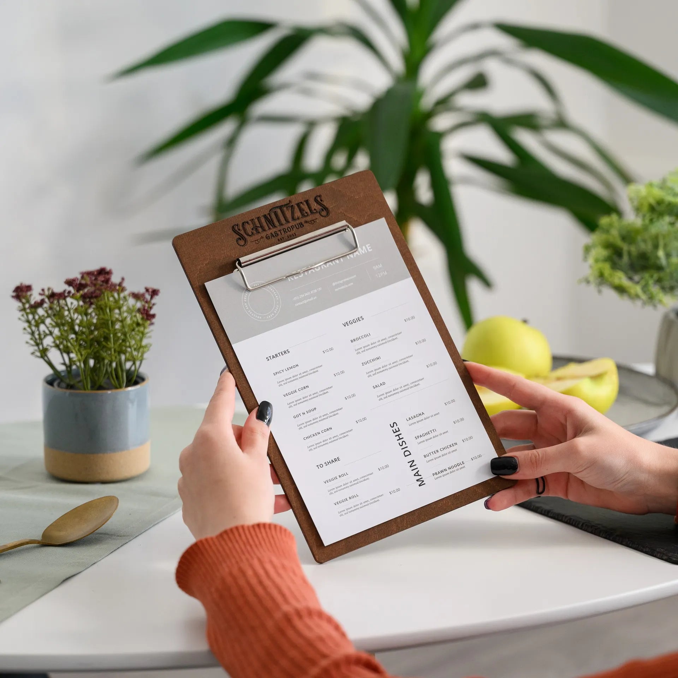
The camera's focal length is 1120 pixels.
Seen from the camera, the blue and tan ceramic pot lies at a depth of 93.0 cm.
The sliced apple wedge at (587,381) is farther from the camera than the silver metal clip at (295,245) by 17.8 cm.
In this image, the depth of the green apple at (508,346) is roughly 108.9 cm.
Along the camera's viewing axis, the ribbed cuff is 71.6 cm out.
